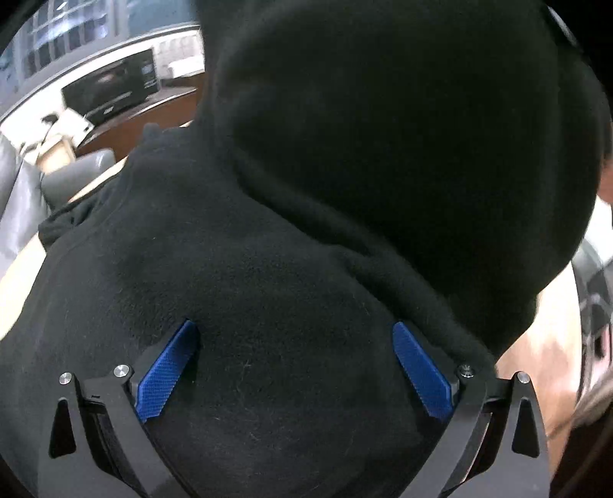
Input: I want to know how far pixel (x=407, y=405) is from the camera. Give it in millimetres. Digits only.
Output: 73
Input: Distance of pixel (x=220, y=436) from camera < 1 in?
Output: No
